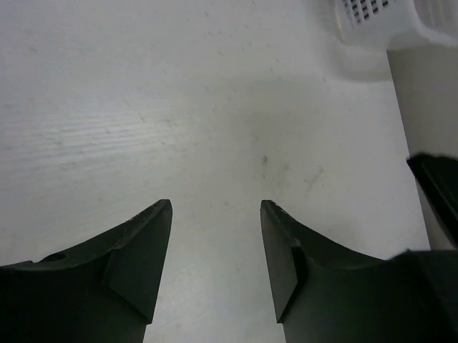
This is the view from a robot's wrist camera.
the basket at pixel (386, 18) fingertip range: 0.37 m.
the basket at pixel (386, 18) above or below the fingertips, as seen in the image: Above.
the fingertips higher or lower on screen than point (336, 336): Higher.
